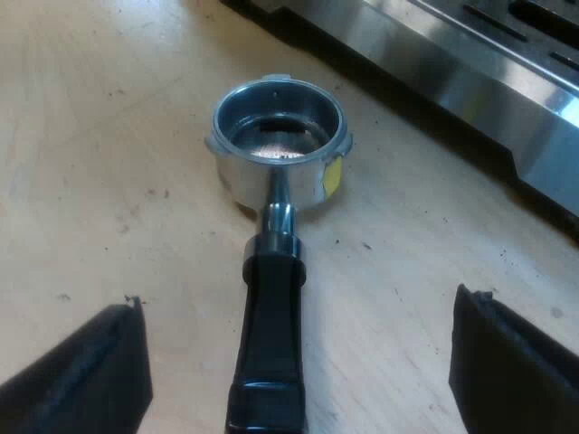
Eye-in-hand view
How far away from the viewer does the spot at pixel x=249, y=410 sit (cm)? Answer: 17.2
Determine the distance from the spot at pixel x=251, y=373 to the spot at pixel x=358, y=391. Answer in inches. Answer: 2.0
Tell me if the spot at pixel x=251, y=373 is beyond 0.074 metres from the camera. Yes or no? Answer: Yes
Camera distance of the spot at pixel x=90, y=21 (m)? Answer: 0.340
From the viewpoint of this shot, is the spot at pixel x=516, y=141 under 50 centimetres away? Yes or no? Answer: Yes
